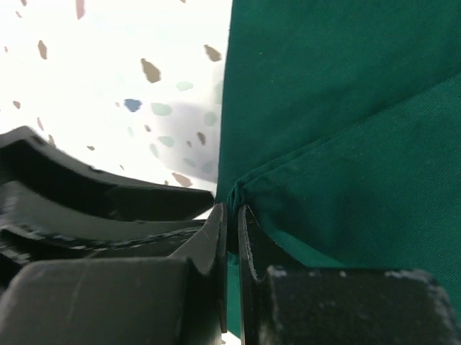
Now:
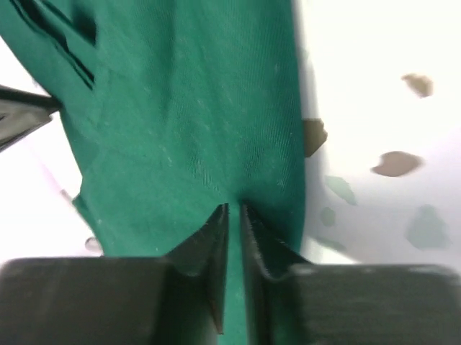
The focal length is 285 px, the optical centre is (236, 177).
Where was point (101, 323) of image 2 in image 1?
on the gripper
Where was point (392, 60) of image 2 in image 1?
out of view
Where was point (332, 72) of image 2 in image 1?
out of view
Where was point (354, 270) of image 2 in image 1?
on the gripper
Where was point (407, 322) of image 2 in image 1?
on the gripper
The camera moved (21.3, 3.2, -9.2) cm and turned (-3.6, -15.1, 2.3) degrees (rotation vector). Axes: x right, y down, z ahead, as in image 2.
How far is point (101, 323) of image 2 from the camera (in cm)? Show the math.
In image 1: it moves with the camera, so can't triangulate
Depth ≈ 3.0 cm
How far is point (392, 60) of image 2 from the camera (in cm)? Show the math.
In image 1: out of view, so can't triangulate
Depth ≈ 7.0 cm
